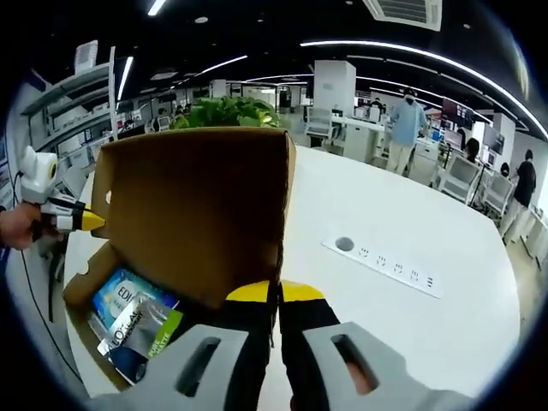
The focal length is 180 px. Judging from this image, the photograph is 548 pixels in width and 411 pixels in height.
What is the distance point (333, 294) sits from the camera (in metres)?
0.251

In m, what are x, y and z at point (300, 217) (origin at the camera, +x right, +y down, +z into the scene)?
(0.062, 0.035, 0.428)

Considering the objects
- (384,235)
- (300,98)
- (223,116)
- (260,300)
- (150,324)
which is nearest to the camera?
(260,300)

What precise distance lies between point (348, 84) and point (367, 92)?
3.834ft

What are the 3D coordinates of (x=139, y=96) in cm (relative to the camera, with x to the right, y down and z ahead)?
(-464.1, -365.5, 408.5)

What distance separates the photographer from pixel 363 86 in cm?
464.9

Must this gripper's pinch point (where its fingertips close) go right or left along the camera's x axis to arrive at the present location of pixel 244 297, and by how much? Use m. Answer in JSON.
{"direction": "left", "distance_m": 0.028}

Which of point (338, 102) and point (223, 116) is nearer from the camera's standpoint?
point (223, 116)

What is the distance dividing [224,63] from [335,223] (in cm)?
610.6

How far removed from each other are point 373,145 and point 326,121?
93.4 centimetres

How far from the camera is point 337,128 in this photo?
2.975m

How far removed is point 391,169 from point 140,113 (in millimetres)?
7158

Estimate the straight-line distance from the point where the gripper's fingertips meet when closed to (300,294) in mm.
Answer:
41

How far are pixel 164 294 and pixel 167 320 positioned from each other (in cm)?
4.3

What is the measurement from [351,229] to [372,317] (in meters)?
0.213

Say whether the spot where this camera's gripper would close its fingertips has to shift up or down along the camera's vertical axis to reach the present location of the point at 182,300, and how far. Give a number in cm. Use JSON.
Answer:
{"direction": "down", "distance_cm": 6.4}

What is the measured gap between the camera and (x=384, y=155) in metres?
2.336

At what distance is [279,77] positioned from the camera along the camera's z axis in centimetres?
509.2

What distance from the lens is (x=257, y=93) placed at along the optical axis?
544.4 cm

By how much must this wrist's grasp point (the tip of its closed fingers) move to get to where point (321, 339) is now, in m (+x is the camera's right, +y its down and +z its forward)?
(0.005, -0.007, -0.079)

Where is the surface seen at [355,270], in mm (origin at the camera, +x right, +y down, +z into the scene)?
(147, 123, 288)

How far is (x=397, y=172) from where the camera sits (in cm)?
210.9

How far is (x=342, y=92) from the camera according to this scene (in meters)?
4.154

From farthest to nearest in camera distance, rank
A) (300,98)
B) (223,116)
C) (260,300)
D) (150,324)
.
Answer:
1. (300,98)
2. (223,116)
3. (150,324)
4. (260,300)

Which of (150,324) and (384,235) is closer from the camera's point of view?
(150,324)

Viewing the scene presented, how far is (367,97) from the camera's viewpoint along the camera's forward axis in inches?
186.40

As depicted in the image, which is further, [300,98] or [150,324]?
[300,98]
